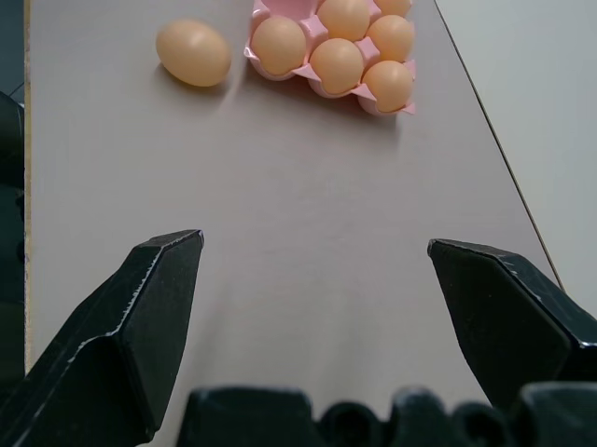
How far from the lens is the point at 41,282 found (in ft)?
0.584

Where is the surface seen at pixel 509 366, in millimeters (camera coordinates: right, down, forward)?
(41, 27, 69)

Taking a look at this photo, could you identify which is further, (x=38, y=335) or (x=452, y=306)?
(x=38, y=335)

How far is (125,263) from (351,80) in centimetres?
23.7

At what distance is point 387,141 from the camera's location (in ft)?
0.948

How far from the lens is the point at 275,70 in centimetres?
25.4

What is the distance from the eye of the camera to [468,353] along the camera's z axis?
0.277 ft

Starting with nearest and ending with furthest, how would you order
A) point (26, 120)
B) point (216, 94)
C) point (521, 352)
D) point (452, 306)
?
point (521, 352) → point (452, 306) → point (26, 120) → point (216, 94)

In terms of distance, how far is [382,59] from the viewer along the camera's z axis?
294 millimetres

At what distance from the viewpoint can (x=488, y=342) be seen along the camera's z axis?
76 millimetres

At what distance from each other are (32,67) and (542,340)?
28.8 centimetres

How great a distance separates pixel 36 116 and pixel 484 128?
353mm

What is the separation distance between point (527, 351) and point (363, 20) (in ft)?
0.942

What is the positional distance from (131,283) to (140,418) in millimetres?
25

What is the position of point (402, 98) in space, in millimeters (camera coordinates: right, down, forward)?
(81, -94, 277)

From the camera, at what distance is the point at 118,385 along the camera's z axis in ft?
0.199

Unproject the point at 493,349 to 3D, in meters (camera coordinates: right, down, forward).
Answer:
(0.040, 0.026, 0.074)

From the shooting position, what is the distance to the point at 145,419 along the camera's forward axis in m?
0.065

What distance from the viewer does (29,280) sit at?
6.93 inches

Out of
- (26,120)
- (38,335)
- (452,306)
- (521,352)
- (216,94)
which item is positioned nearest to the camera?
(521,352)

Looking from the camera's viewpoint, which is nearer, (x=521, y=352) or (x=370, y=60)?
(x=521, y=352)

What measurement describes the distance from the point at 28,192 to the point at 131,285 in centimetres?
17.5

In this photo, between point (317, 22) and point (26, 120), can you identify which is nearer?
point (26, 120)
